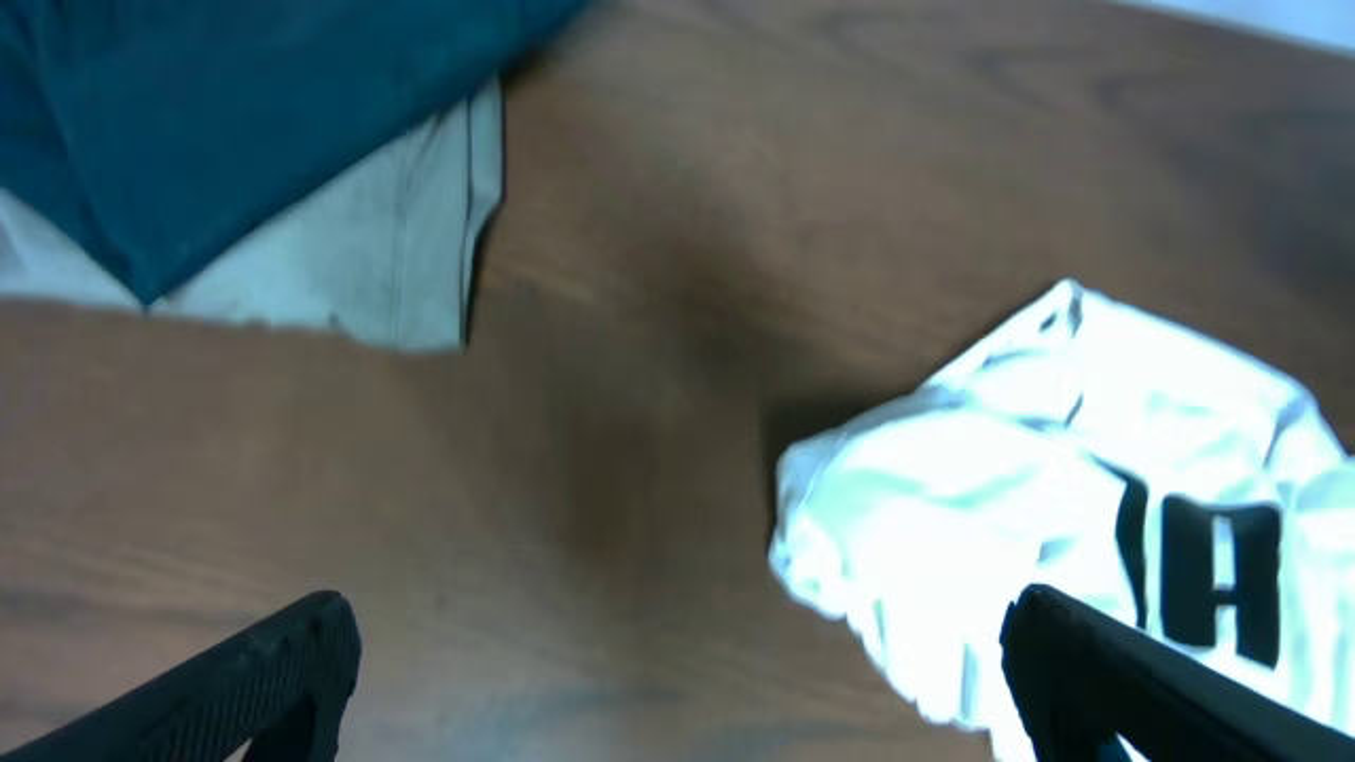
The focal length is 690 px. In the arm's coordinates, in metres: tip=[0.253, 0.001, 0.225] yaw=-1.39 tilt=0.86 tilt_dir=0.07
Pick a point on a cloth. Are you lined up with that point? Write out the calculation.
Cloth: at (1108, 464)
Going straight down, the gripper lands at: (607, 656)
Error right in the image ≈ 0.257 m
Error up in the image ≈ 0.096 m
Image right, in the arm's axes = (cos(yaw), sin(yaw)) = (cos(-1.39), sin(-1.39)) = (0.180, -0.984)
Image up, in the arm's axes = (-sin(yaw), cos(yaw)) = (0.984, 0.180)
Move = error right × image right + error up × image up = 0.257 × (0.180, -0.984) + 0.096 × (0.984, 0.180) = (0.141, -0.236) m
Goal = tip + move = (0.253, 0.001) + (0.141, -0.236) = (0.394, -0.235) m
Length of the move = √(0.141² + (-0.236)²) = 0.275 m
Lined up (within 0.02 m)? 0.275 ≥ 0.02, so no
